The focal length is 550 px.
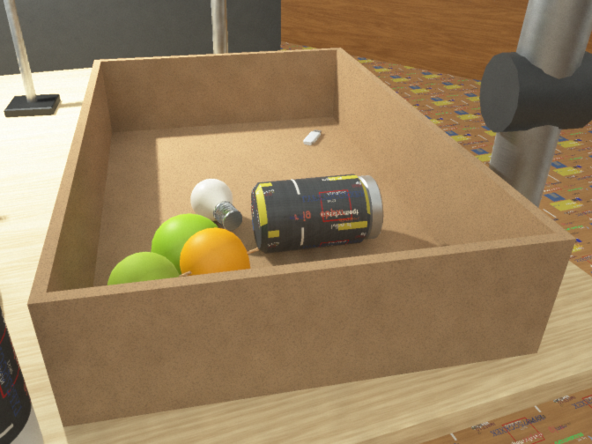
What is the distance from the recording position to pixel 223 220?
613 millimetres

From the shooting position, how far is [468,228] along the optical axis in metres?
0.57

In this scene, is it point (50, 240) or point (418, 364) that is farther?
point (418, 364)

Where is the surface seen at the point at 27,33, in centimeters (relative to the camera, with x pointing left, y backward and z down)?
(57.0, -114.8, -40.1)

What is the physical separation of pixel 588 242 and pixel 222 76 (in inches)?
61.77

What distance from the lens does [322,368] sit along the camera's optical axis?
444 mm

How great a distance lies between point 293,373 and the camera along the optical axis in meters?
0.44

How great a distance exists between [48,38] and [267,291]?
1033mm

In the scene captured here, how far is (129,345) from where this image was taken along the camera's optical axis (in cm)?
38.6

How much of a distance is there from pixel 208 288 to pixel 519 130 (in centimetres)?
35.0

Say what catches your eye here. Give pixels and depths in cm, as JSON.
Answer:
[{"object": "jar", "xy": [315, 212], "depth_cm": 57.4}, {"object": "bulb", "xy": [216, 203], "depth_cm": 63.1}]

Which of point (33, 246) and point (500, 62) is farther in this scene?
point (33, 246)

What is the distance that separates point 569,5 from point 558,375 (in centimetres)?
31.4

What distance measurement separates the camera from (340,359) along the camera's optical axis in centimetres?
44.3

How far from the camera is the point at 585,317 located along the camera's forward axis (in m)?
0.54

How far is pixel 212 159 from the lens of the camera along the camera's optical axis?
81.8 cm

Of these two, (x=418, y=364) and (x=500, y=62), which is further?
(x=500, y=62)

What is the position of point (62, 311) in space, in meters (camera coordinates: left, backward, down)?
(0.155, -0.358, 0.059)
